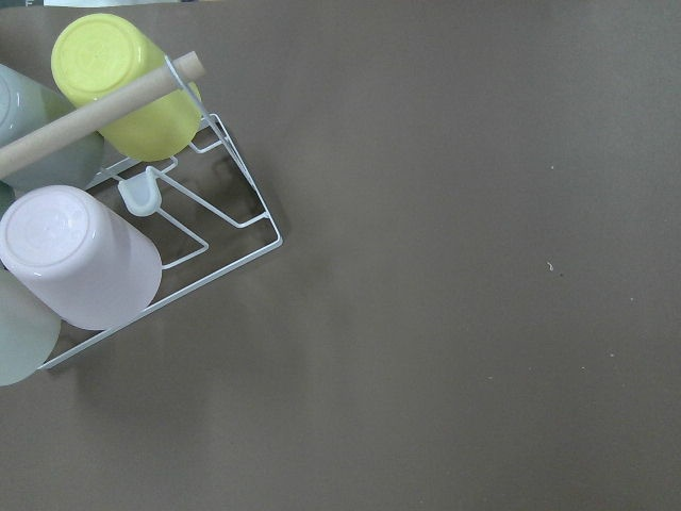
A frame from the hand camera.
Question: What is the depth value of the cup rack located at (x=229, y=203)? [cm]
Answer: About 42.9 centimeters from the camera.

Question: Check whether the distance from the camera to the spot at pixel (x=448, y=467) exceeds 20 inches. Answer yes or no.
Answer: No

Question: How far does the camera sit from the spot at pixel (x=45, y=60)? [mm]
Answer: It's roughly 461 millimeters from the lens.

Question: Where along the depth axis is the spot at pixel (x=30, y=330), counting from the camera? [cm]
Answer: 30.8 centimeters.

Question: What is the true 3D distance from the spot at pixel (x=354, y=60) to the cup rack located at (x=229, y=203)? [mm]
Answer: About 174 millimeters apart.

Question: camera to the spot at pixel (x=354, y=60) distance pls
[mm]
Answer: Roughly 451 millimeters.

